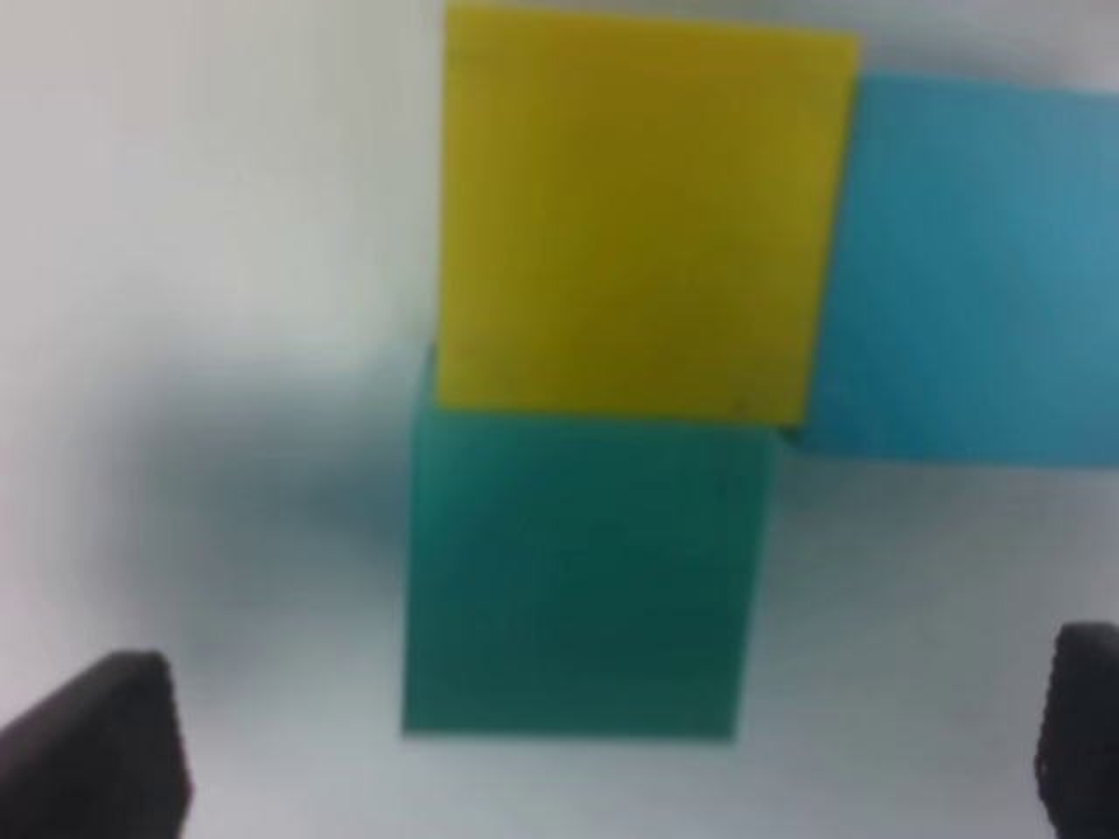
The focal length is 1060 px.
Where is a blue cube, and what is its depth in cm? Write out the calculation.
Position in the image: (969, 263)
Edges: (958, 459), (982, 84)
Size in the image = √((982 - 958)² + (459 - 84)²) = 376 px
Actual size ≈ 4.2 cm
Distance from the camera = focal length · actual size / size in the image = 1060 · 4.2 / 376 = 11.8 cm
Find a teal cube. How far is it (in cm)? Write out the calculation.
Position in the image: (586, 568)
Edges: (409, 564), (751, 593)
Size in the image = √((751 - 409)² + (593 - 564)²) = 343 px
Actual size ≈ 4.0 cm
Distance from the camera = focal length · actual size / size in the image = 1060 · 4.0 / 343 = 12.4 cm
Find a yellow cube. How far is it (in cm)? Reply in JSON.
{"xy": [639, 212], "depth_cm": 11.1}
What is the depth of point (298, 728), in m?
0.170
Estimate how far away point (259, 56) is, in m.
0.146
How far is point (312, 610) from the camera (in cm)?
16.5
